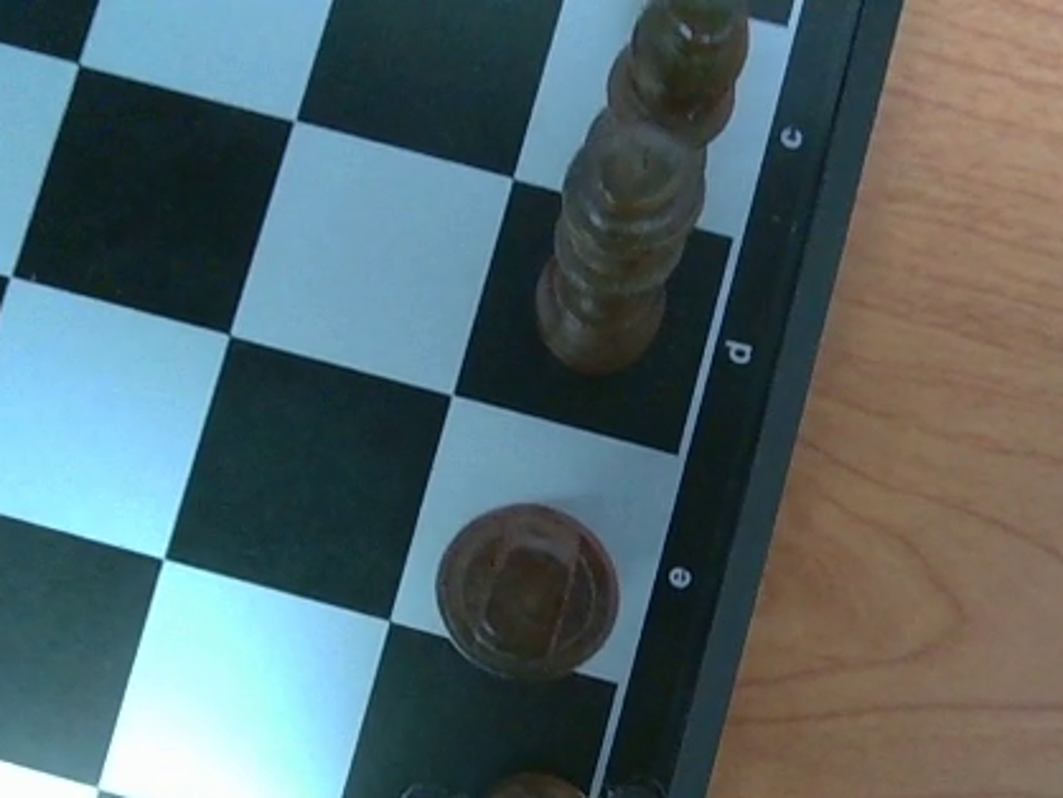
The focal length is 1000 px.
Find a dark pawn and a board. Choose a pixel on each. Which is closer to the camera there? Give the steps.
Dark pawn: pixel (677, 72), depth ≈ 10.2 cm
Board: pixel (133, 207), depth ≈ 13.7 cm
Compare the depths: 10.2 < 13.7
Closer: dark pawn
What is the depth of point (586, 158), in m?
0.091
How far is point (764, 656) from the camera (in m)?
0.151
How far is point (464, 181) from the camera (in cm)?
13.8
